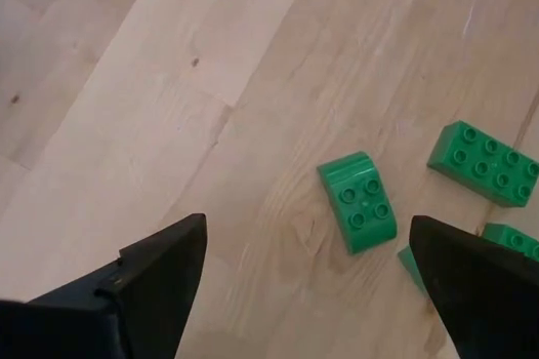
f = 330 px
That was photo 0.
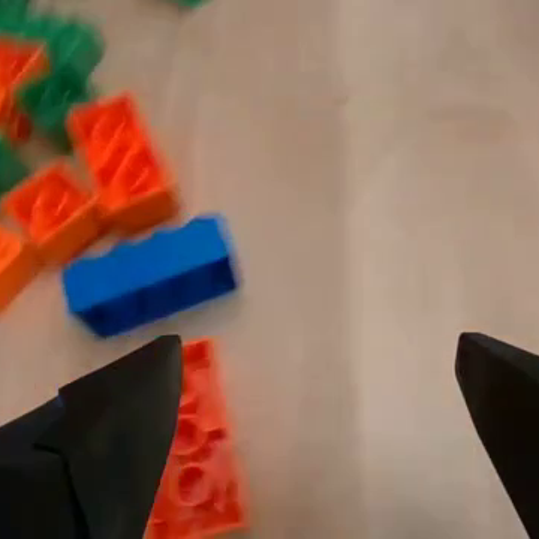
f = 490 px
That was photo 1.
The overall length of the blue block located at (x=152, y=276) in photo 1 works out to 66 millimetres.
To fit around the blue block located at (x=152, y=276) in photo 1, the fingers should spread 35 millimetres.
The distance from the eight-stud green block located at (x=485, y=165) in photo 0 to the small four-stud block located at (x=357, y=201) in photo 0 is 88 millimetres.
